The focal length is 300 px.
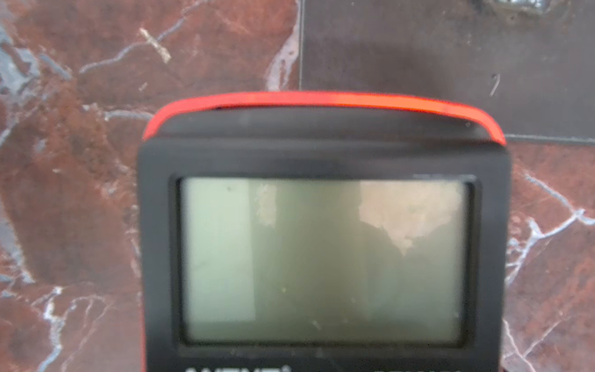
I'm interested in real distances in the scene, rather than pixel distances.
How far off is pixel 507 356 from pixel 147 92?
5.63 inches

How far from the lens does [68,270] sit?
0.102 metres

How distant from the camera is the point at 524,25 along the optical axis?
9.0 centimetres

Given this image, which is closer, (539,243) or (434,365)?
(434,365)

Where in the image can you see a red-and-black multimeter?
(323, 261)

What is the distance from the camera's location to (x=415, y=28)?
0.092 m

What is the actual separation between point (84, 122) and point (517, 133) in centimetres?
13.6

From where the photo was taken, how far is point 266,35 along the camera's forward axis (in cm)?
9.8

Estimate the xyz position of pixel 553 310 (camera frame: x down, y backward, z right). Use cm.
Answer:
(3.9, -9.3, 8.7)

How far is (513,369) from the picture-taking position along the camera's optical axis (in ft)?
0.308

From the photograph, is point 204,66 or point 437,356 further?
point 204,66

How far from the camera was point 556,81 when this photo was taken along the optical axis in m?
0.090

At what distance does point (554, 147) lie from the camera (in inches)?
3.67

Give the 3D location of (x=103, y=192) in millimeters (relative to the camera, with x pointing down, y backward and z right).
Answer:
(2, -101, -61)

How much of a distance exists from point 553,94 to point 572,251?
0.161ft

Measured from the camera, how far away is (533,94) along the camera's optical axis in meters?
0.090

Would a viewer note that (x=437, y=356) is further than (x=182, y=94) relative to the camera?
No
